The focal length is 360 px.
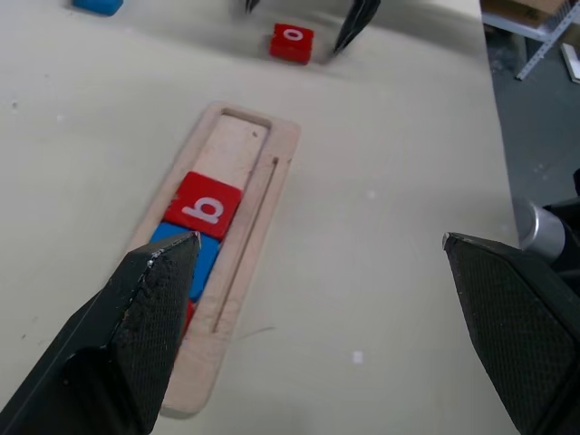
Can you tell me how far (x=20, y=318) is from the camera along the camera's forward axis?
0.141 meters

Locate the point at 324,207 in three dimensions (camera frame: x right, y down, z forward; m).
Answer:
(0.019, -0.007, 0.199)

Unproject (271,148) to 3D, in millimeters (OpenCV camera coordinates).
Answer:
(-11, -42, 209)

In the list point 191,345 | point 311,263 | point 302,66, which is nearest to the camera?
point 191,345

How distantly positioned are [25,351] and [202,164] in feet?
0.373

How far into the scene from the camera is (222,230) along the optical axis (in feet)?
0.575

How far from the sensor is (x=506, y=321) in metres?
0.073

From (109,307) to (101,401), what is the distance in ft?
0.050

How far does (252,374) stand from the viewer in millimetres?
150

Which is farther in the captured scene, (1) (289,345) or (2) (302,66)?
(2) (302,66)

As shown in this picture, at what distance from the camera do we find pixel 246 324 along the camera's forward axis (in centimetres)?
16.0

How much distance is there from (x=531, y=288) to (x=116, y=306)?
76 mm

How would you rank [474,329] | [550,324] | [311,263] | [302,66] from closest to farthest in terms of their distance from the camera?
1. [550,324]
2. [474,329]
3. [311,263]
4. [302,66]

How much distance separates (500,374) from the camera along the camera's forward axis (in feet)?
0.248

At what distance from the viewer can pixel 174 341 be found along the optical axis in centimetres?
8.2

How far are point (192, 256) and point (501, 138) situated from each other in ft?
0.828

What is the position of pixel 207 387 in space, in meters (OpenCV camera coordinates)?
(-0.033, 0.068, 0.144)

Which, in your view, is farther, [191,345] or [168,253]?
[191,345]

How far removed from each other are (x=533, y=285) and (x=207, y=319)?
0.126 meters

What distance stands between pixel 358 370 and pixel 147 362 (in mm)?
114

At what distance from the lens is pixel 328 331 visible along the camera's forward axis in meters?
0.166

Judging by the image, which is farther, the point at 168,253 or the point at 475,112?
the point at 475,112

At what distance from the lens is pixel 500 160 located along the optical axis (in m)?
0.246
